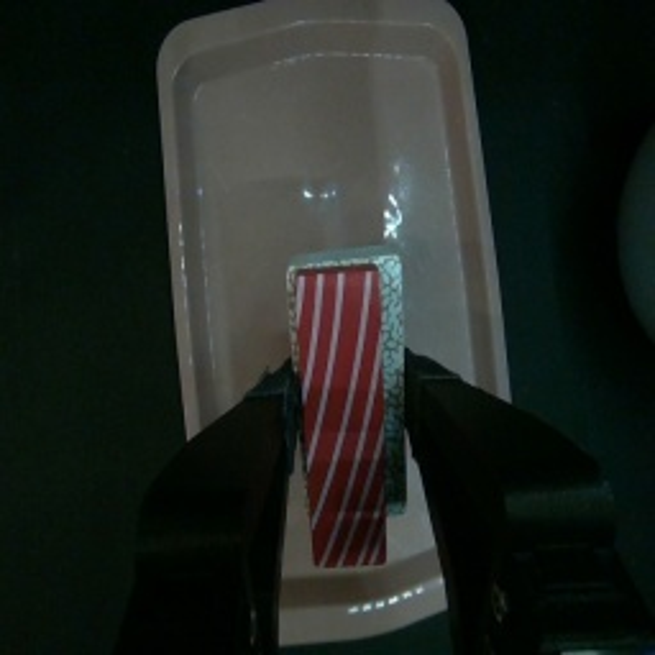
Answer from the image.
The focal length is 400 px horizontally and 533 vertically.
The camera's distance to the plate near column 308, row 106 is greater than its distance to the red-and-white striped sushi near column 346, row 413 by 4.3 inches.
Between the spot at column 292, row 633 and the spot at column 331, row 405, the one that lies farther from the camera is the spot at column 292, row 633.
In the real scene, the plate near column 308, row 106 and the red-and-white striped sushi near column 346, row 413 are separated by 6.1 inches, point to point.
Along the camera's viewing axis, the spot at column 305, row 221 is 8.6 inches out.
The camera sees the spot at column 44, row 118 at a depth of 8.1 inches.
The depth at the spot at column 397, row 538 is 8.3 inches.
